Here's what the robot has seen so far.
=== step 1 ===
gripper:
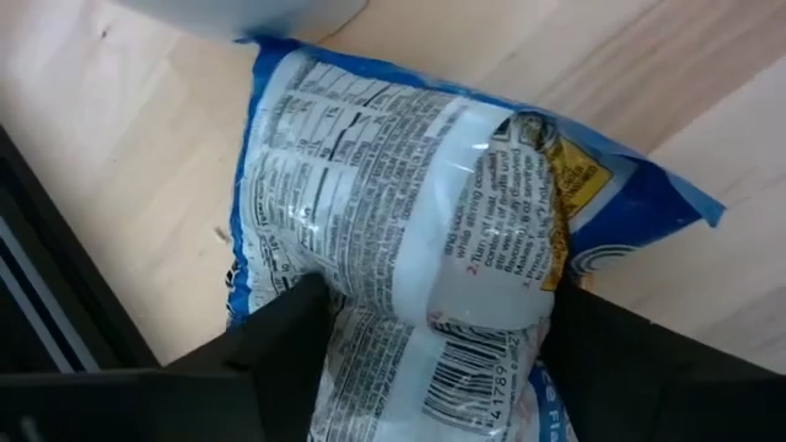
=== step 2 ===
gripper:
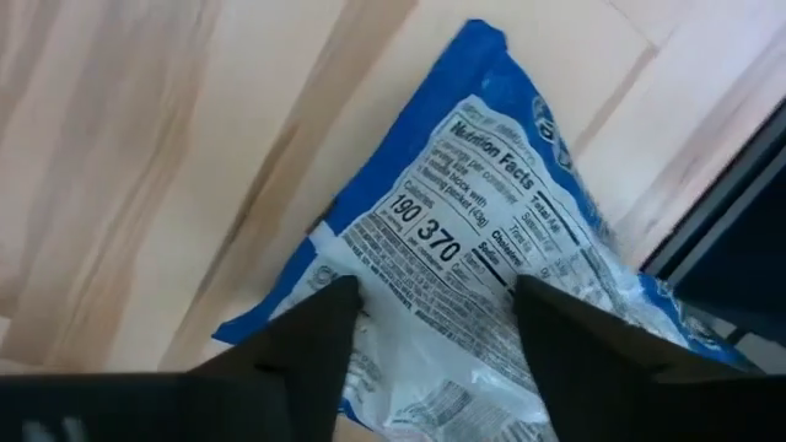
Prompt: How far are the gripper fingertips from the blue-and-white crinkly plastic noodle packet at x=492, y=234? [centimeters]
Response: about 2.4 centimetres

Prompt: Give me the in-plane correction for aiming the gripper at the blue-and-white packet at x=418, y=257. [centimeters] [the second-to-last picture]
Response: left: 0.6 centimetres and up: 2.4 centimetres

